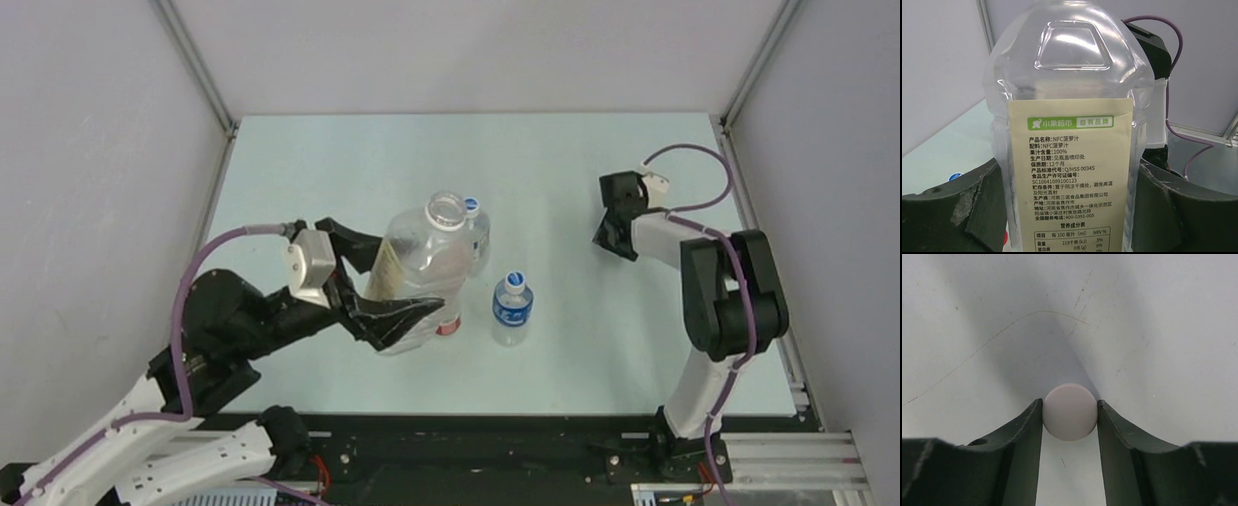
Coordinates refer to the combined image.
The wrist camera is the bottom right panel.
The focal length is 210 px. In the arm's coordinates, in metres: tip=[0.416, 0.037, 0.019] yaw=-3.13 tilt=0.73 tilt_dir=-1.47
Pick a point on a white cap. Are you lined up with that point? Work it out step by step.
White cap: pixel (1070, 412)
Going straight down, the gripper lands at: (1070, 404)
Gap right in the image ≈ 0.001 m
Gap up in the image ≈ -0.001 m
Image right, in the arm's axes = (cos(yaw), sin(yaw)) = (cos(-3.13), sin(-3.13)) = (-1.000, -0.012)
Image up, in the arm's axes = (-sin(yaw), cos(yaw)) = (0.012, -1.000)
Move = gap right × image right + gap up × image up = 0.001 × (-1.000, -0.012) + (-0.001) × (0.012, -1.000) = (-0.001, 0.001) m
New position = tip + move = (0.416, 0.037) + (-0.001, 0.001) = (0.415, 0.038) m
Length of the move = √((-0.001)² + 0.001²) = 0.001 m
Lined up (within 0.02 m)? 0.001 < 0.02, so yes
